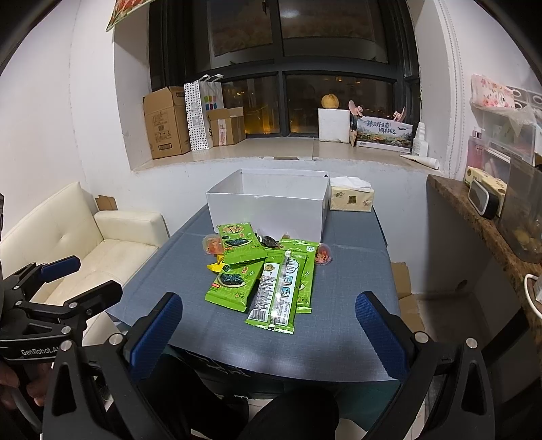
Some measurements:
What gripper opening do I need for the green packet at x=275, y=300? Looks like 67 mm.
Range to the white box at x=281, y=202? About 444 mm from the camera.
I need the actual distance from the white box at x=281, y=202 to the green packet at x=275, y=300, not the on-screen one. Straight line: 210 mm.
